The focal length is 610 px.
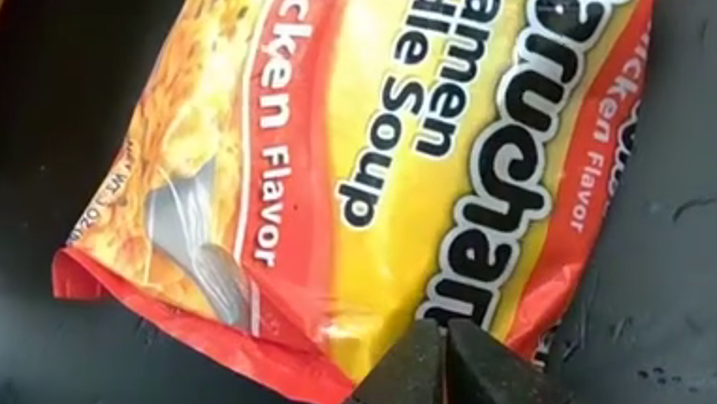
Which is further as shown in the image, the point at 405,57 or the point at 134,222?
the point at 134,222

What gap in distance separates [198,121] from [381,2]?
0.142ft

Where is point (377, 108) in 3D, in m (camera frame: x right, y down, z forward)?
(0.003, -0.016, 0.109)

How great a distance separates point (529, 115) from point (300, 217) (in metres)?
0.04

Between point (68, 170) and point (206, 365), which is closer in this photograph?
point (206, 365)

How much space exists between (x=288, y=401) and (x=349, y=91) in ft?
0.22

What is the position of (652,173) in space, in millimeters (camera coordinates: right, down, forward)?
(62, -6, 126)

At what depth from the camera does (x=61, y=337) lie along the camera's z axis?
0.503 ft

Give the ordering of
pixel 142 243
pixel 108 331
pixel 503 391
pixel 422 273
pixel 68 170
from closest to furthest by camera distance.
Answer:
pixel 503 391
pixel 422 273
pixel 142 243
pixel 108 331
pixel 68 170

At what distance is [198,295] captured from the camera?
0.12 meters

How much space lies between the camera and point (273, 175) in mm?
114

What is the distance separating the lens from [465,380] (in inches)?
3.29

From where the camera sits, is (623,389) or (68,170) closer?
(623,389)

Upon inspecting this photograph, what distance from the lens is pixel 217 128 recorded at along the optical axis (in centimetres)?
12.2

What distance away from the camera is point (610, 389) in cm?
11.4

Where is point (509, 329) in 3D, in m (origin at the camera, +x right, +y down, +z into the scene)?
(0.027, 0.023, 0.106)

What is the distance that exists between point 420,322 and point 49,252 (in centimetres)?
11.2

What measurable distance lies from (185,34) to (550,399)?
0.354ft

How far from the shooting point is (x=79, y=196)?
0.17m

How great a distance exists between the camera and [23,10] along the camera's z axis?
200 mm

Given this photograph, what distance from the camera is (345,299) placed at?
10.6 cm

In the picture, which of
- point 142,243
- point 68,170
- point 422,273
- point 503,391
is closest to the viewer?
point 503,391

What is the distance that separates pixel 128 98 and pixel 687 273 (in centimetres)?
14.8
